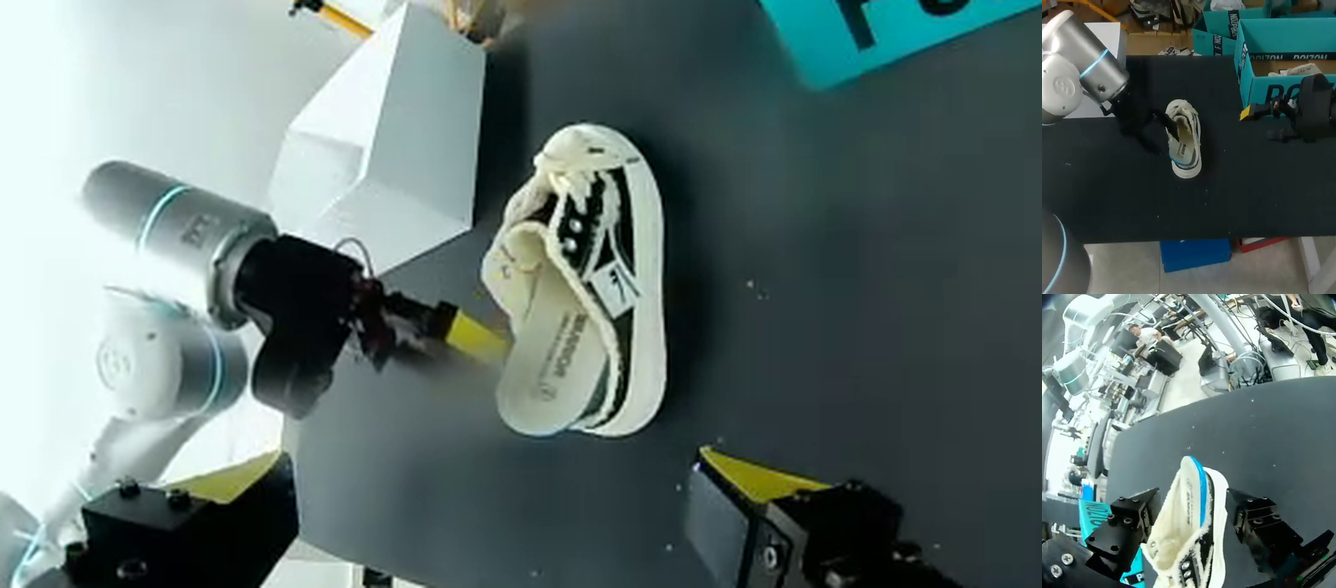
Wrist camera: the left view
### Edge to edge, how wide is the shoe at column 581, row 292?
Something like 124 millimetres.

